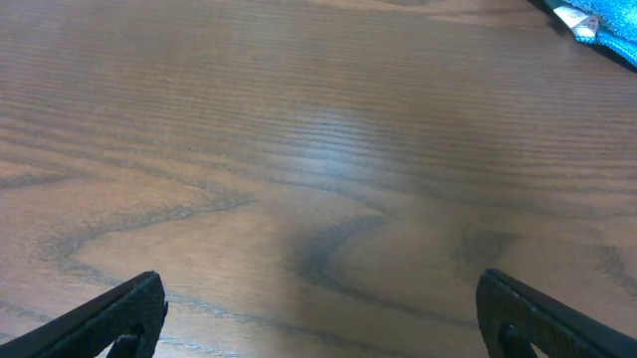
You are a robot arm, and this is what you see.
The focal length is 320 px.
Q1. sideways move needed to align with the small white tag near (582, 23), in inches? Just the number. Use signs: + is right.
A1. +8.1

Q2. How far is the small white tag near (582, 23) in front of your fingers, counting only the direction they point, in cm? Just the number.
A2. 20.4

